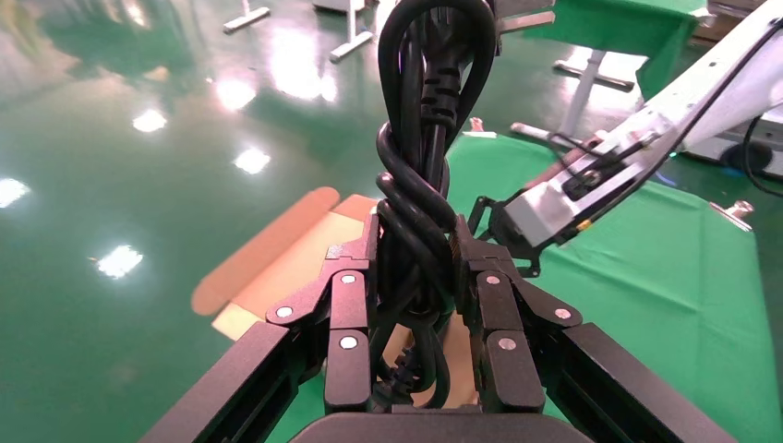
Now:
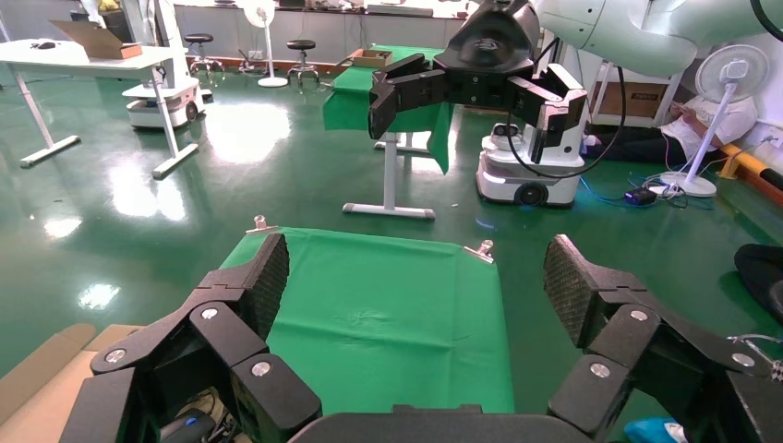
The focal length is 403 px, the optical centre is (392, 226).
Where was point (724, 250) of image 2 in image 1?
out of view
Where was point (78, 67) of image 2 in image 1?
out of view
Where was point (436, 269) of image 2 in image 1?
[676, 219]
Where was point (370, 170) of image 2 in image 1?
[545, 91]
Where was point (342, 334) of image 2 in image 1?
[570, 262]
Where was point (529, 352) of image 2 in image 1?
hidden
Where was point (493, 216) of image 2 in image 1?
[682, 172]
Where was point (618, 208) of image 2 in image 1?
out of view
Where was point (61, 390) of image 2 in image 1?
[319, 241]
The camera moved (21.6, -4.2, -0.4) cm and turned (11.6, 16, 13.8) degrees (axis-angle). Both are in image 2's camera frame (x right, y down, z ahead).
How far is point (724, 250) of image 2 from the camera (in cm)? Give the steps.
Same point in image 1: out of view, so can't triangulate
Depth by eye ≈ 217.6 cm
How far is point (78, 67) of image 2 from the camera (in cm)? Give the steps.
Same point in image 1: out of view, so can't triangulate
Depth by eye ≈ 240.5 cm
